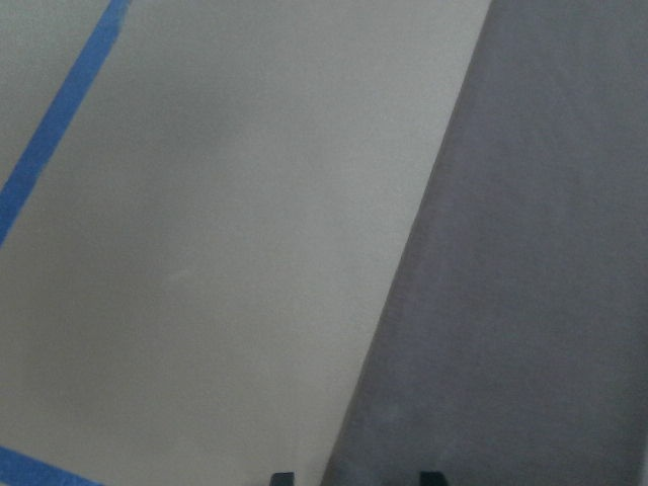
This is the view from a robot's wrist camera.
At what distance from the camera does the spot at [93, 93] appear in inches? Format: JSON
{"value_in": 7.8}
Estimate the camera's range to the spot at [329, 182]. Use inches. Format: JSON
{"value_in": 8.0}
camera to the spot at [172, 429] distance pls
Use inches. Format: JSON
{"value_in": 6.9}
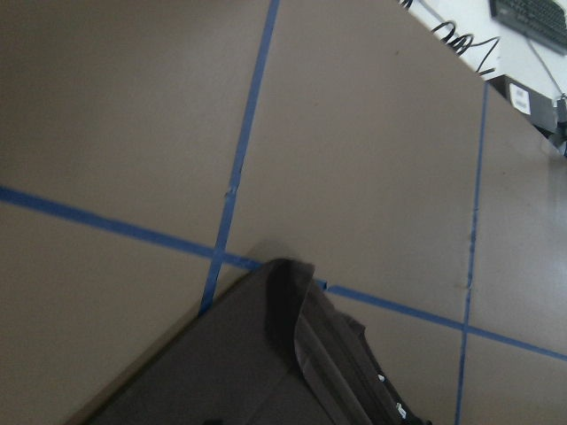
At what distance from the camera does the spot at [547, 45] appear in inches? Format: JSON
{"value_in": 43.9}
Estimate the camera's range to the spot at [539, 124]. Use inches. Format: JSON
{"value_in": 34.1}
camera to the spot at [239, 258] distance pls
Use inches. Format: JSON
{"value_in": 14.2}
